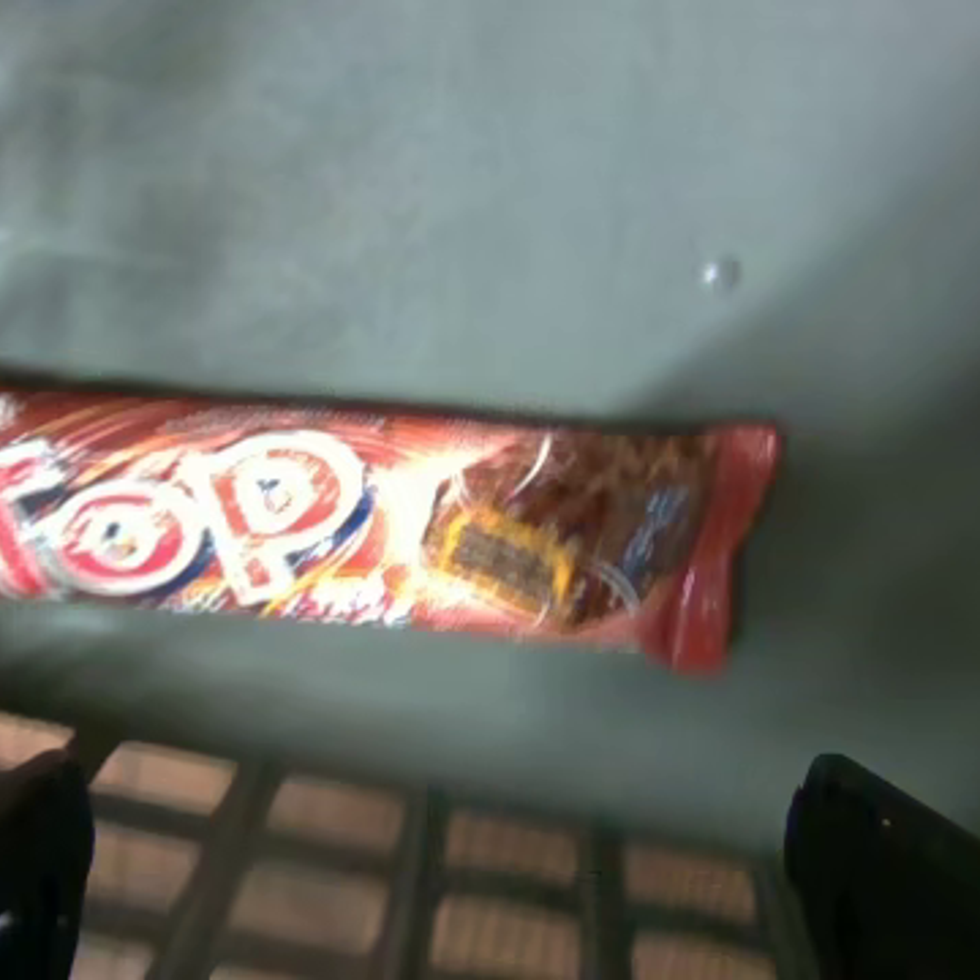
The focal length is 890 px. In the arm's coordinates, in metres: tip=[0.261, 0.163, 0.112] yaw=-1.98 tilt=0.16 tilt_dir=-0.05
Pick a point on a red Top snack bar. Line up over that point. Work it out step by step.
Red Top snack bar: at (333, 532)
Going straight down, the gripper lands at: (451, 551)
Gap right in the image ≈ -0.022 m
Gap up in the image ≈ 0.003 m
Image right, in the arm's axes = (cos(yaw), sin(yaw)) = (cos(-1.98), sin(-1.98)) = (-0.398, -0.917)
Image up, in the arm's axes = (-sin(yaw), cos(yaw)) = (0.917, -0.398)
Move = gap right * image right + gap up * image up = -0.022 * (-0.398, -0.917) + 0.003 * (0.917, -0.398) = (0.012, 0.019) m
New position = tip + move = (0.261, 0.163) + (0.012, 0.019) = (0.273, 0.182) m
Distance to move = sqrt(0.012^2 + 0.019^2) = 0.022 m
Already lined up (within 0.02 m)? 0.022 >= 0.02, so no
